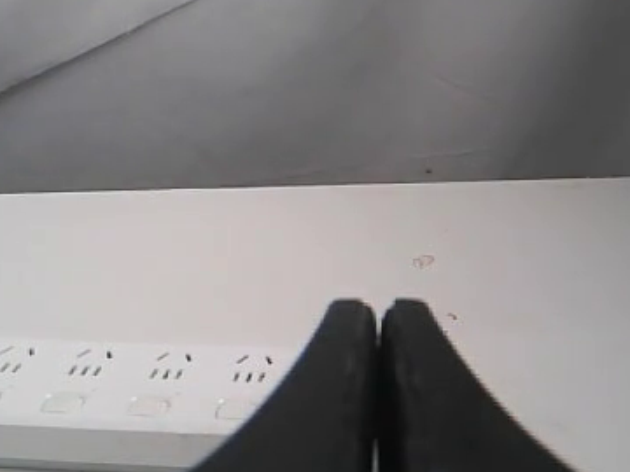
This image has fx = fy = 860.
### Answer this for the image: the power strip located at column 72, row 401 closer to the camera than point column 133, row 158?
yes

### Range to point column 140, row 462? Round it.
Somewhere near 0.41 m.

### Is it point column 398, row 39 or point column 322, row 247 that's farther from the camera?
Point column 398, row 39 is the farther one.

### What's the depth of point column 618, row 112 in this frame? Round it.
It's about 0.92 m away.

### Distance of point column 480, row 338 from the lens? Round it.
0.50 m.

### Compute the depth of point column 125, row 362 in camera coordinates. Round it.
Roughly 0.45 m from the viewpoint.

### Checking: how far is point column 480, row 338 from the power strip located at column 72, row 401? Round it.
That's roughly 0.22 m.

